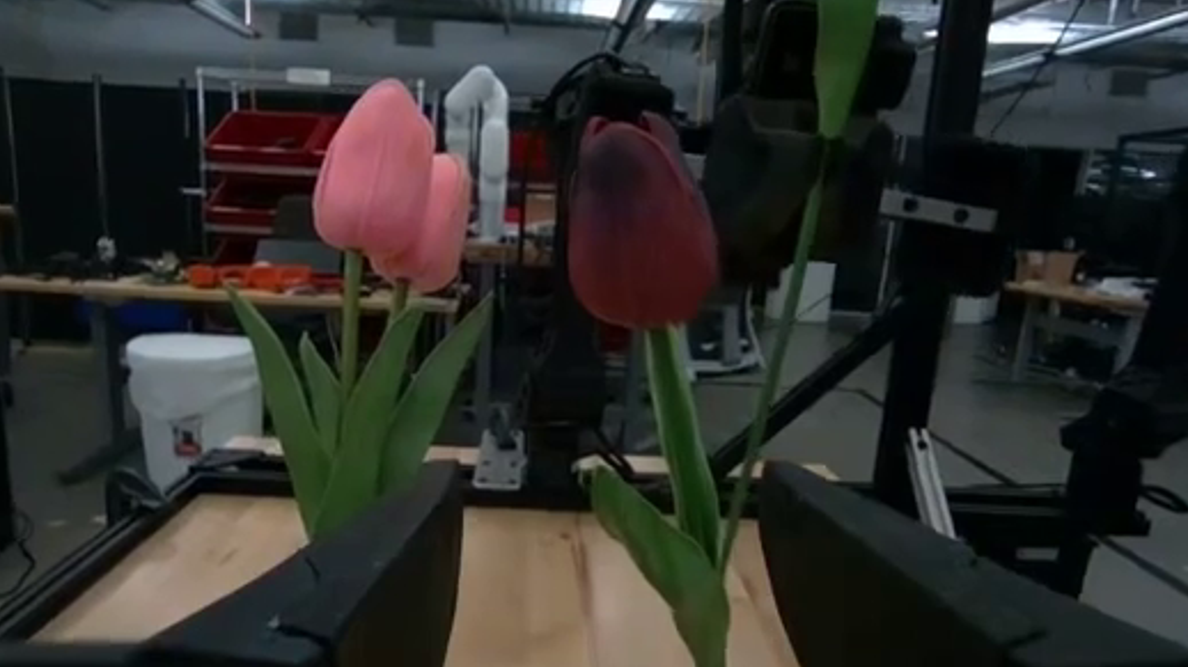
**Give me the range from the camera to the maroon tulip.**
Around 151 millimeters

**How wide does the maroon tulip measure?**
Around 30 millimeters

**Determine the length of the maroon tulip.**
Around 43 millimeters

